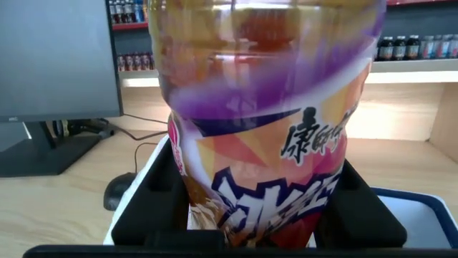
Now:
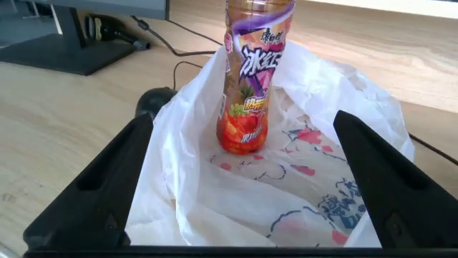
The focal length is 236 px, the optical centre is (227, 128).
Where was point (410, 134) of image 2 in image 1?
hidden
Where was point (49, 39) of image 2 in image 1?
[20, 147]
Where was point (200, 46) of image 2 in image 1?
[157, 127]
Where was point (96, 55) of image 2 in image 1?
[65, 153]
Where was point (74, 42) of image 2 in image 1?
[44, 145]
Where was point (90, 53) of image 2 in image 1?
[60, 152]
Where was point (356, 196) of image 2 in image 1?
hidden
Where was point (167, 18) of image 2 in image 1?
[122, 114]
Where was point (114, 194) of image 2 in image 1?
on the gripper
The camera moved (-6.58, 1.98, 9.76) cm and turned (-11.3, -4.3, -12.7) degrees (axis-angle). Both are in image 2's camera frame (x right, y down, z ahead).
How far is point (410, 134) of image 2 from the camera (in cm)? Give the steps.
Match in image 1: hidden, so can't triangulate
Estimated depth ≈ 38.5 cm
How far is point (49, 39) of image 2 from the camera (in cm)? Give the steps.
Match in image 1: (20, 147)
Lens distortion: small
With the camera's turn undone = (20, 147) rotated by (11.3, 4.3, 12.7) degrees = (51, 58)
Disparity in y = 58 - 39 = 19 px
Pixels from centre = 58 - 128 = -70 px
Depth = (focal length × move down - pixels from centre × move ahead) / disparity = (236 × 1.98 - (-70) × 9.76) / 19 = (467.28 - (-683.2)) / 19 = 1150.48 / 19 = 60.6 cm
